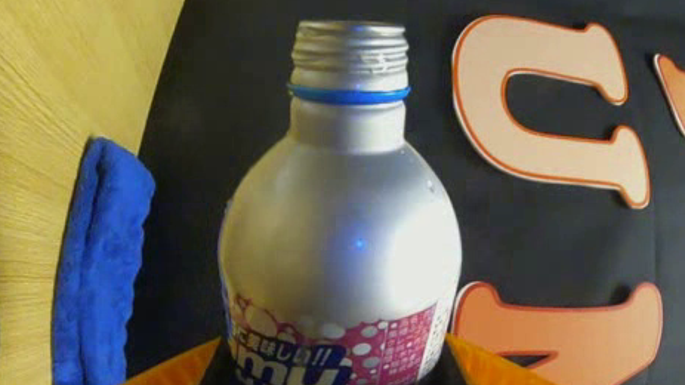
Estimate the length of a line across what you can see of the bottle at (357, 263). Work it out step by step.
Real span ≈ 5.3 cm
Edges: (221, 263), (459, 263)
Apparent span = 459 − 221 = 238 px
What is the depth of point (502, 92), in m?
0.557
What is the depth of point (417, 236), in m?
0.096
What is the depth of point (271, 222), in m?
0.096
